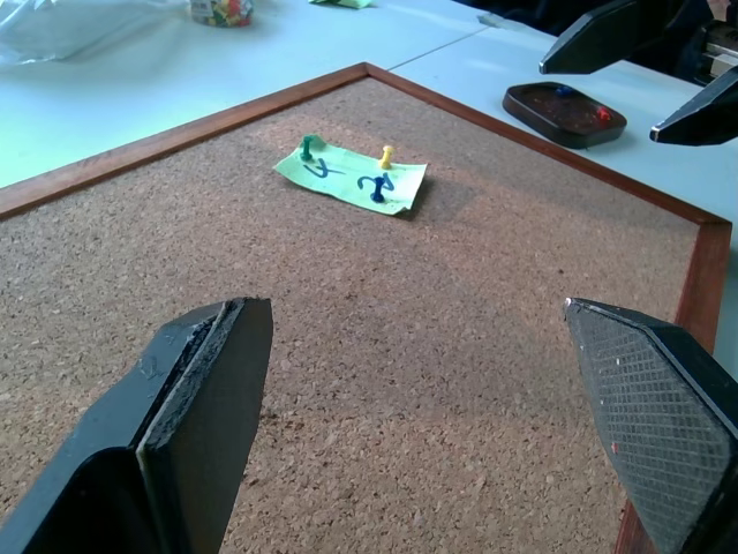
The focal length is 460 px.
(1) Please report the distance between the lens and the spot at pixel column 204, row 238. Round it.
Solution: Approximately 0.20 m
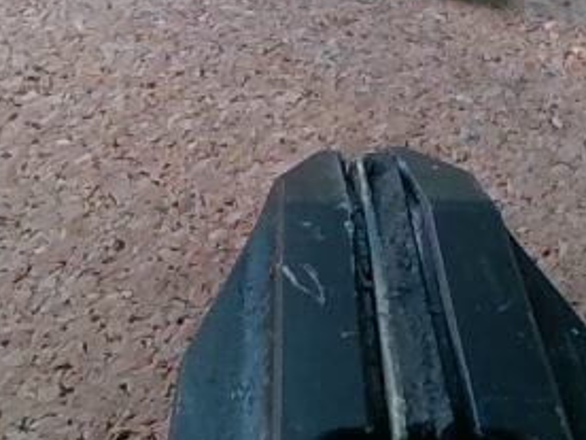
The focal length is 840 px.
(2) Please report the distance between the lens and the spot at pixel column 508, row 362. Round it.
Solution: Approximately 0.07 m
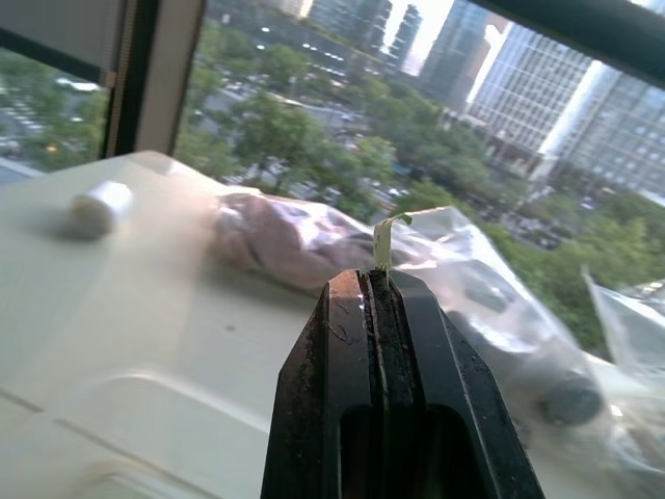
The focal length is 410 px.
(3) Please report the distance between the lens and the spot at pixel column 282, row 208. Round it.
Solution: Approximately 0.45 m
